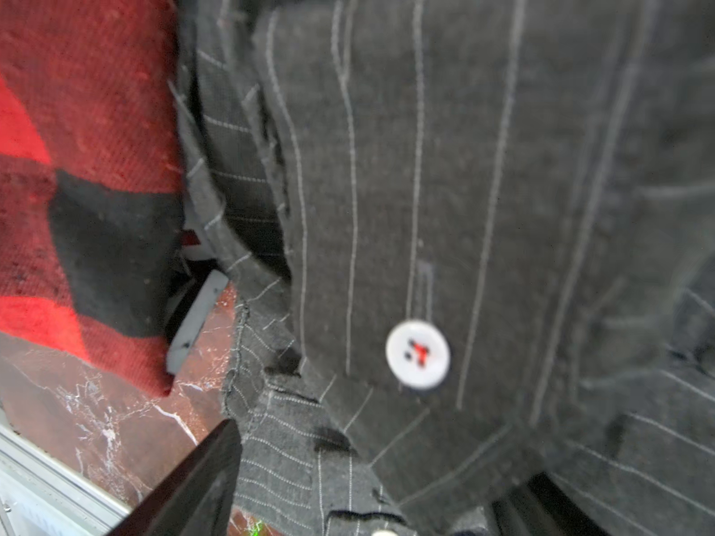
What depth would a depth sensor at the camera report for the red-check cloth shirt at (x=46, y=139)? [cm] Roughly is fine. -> Roughly 7 cm
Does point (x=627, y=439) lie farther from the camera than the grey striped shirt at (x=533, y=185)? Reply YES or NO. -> YES
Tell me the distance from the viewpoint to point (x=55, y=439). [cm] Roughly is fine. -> Roughly 25 cm
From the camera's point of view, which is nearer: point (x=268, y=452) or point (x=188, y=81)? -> Point (x=188, y=81)
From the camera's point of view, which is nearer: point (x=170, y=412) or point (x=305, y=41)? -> Point (x=305, y=41)
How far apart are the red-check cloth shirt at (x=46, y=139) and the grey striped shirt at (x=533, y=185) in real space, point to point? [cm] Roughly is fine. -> Roughly 10 cm
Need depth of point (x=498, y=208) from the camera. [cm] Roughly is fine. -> Roughly 5 cm
